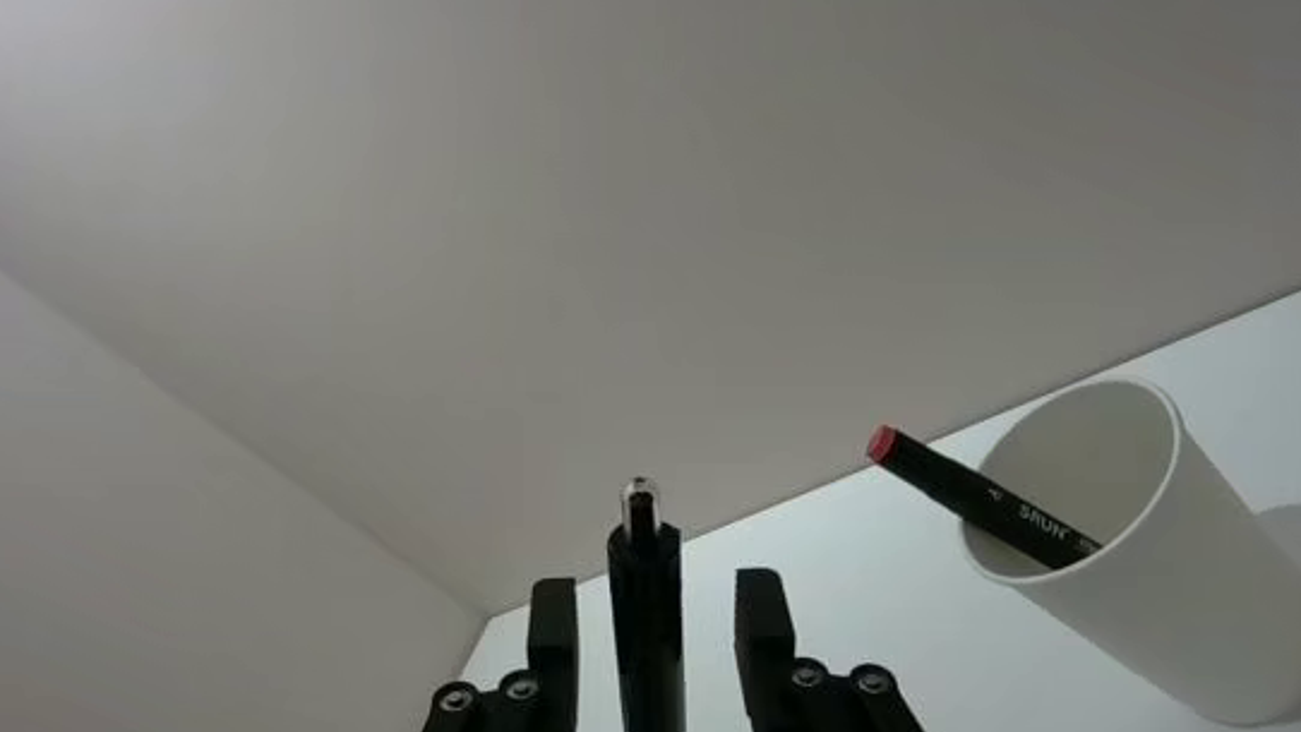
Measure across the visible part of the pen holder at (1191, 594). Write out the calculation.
Actual span ~ 7.3 cm
Opposite edges: (1102, 648), (1215, 470)
Apparent span = sqrt((1215 - 1102)**2 + (648 - 470)**2) = 211 px
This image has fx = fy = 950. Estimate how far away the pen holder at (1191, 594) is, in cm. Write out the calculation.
Distance = focal length * actual span / apparent span = 950 * 7.3 / 211 = 32.9 cm
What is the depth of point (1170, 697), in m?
0.38
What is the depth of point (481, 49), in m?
0.53
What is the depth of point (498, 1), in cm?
50.9
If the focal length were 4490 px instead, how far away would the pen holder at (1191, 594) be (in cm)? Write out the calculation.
Distance = focal length * actual span / apparent span = 4490 * 7.3 / 211 = 155.3 cm
